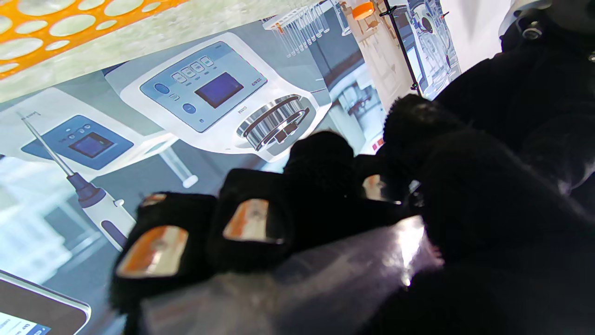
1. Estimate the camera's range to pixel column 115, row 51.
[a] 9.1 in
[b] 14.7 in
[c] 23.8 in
b
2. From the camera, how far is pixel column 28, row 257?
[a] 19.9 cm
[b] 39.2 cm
b
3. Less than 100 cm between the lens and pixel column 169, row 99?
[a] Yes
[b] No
a
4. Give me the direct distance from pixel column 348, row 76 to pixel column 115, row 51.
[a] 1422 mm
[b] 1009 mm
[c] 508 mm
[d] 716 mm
b
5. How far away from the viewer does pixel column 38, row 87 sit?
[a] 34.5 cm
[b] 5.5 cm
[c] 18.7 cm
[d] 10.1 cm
a
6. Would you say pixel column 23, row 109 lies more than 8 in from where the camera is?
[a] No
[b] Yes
b
